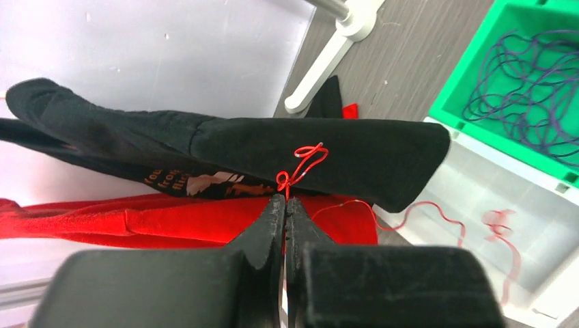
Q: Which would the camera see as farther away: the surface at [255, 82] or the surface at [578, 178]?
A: It's the surface at [255, 82].
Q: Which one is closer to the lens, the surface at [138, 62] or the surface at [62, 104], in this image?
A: The surface at [62, 104] is nearer.
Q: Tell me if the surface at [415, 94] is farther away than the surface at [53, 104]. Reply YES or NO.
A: YES
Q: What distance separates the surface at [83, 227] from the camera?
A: The depth is 6.5 inches.
